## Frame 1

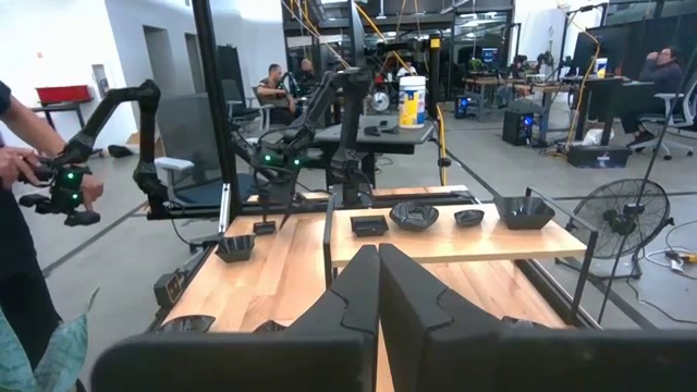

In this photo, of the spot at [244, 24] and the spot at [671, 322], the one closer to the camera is the spot at [671, 322].
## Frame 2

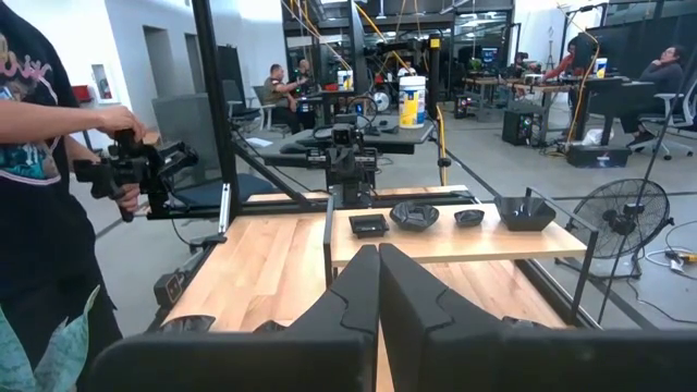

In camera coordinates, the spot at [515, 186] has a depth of 3.41 m.
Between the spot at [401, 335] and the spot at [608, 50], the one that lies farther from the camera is the spot at [608, 50].
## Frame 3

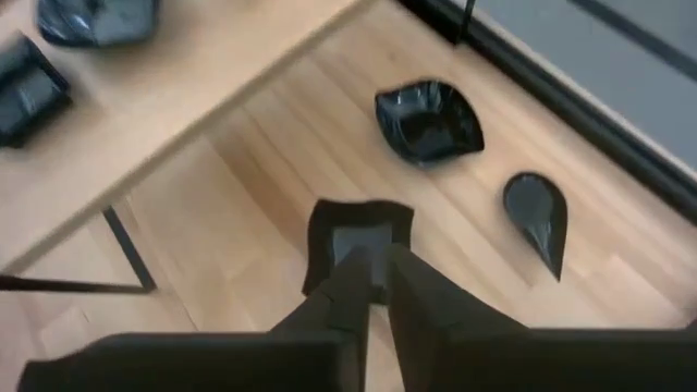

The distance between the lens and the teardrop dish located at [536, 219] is 0.30 m.
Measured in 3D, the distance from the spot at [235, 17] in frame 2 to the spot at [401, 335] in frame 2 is 6.00 m.
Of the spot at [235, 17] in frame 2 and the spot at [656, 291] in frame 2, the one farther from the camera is the spot at [235, 17] in frame 2.
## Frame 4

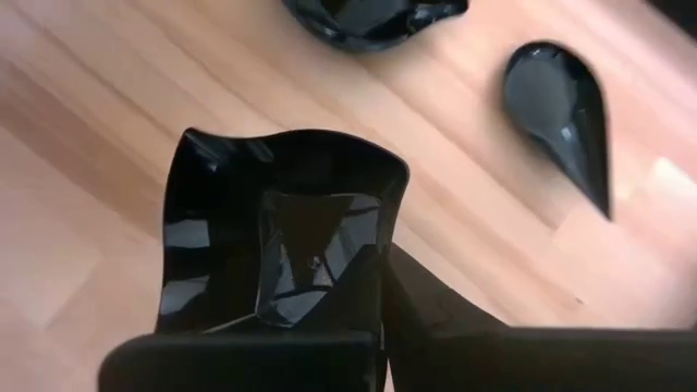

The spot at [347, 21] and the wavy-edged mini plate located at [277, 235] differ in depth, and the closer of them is the wavy-edged mini plate located at [277, 235].
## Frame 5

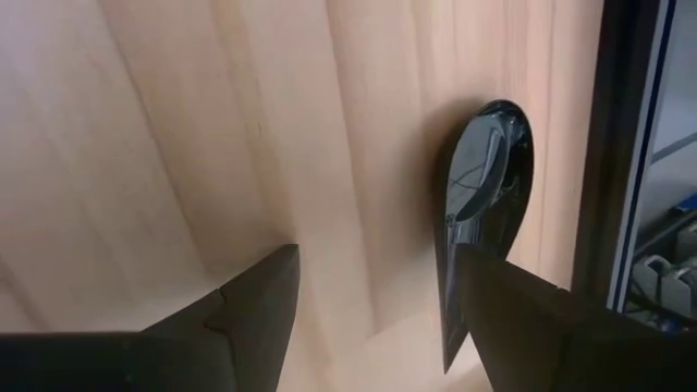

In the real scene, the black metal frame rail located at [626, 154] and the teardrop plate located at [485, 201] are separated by 0.09 m, point to point.
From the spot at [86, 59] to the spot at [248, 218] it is 0.05 m.
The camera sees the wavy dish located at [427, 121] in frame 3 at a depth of 0.33 m.
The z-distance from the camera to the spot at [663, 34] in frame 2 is 3.48 m.
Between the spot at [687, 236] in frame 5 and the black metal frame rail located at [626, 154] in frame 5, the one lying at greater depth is the spot at [687, 236] in frame 5.
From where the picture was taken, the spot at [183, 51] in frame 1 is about 6.06 m away.
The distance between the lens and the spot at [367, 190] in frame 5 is 0.11 m.
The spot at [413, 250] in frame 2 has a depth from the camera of 0.54 m.
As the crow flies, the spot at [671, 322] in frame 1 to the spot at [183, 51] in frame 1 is 6.94 m.
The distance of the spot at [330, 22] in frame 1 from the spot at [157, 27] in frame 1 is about 3.06 m.
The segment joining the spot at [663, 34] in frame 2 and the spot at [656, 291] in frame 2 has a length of 2.99 m.
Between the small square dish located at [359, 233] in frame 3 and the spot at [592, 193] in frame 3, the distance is 0.21 m.
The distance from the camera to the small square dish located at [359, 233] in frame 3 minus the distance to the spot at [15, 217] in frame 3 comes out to 0.11 m.
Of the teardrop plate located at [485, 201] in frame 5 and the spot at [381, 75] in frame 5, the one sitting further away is the teardrop plate located at [485, 201] in frame 5.
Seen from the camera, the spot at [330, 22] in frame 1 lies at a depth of 4.38 m.
